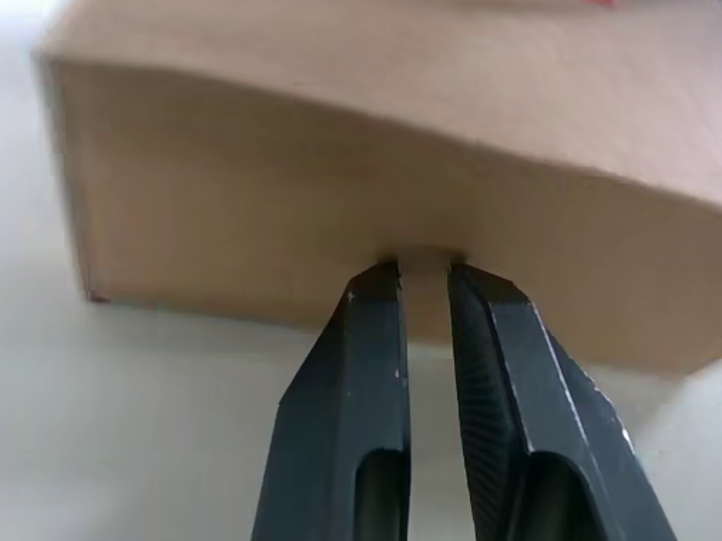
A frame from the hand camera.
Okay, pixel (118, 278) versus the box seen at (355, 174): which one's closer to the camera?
the box seen at (355, 174)

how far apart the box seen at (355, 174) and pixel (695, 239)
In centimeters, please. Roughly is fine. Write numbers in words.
six centimetres

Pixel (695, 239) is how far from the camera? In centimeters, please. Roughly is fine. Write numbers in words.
nine centimetres

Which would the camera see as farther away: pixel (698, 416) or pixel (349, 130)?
pixel (698, 416)

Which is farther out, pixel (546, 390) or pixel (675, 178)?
pixel (675, 178)

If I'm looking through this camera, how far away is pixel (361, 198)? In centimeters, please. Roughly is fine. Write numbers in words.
eight centimetres

